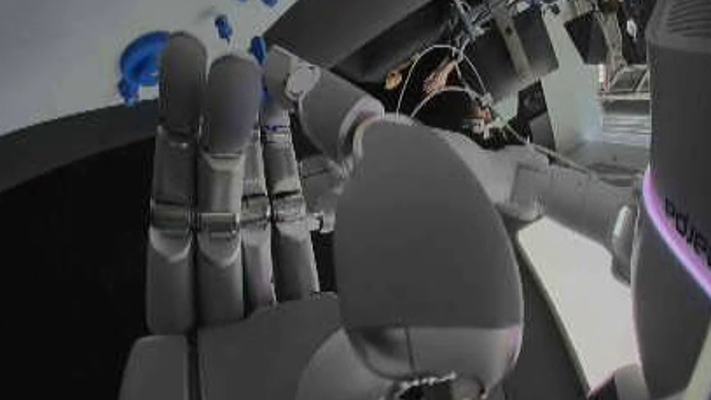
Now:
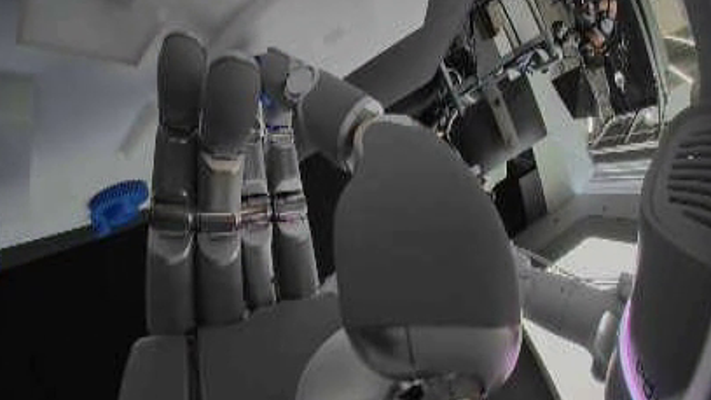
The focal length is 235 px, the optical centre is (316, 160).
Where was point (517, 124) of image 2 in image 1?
[530, 55]
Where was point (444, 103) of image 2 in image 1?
[455, 33]
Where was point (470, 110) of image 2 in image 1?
[481, 40]
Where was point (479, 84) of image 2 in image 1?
[490, 14]
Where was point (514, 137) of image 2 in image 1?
[526, 67]
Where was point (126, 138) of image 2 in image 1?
out of view
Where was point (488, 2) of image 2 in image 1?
out of view
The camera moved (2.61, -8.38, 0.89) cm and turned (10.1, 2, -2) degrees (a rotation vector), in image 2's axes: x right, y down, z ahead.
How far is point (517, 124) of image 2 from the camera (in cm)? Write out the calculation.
In image 1: (530, 55)
Lens distortion: too large to triangulate
Depth ≈ 90.1 cm
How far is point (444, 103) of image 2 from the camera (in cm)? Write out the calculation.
In image 1: (455, 33)
Lens distortion: too large to triangulate
Depth ≈ 132.7 cm
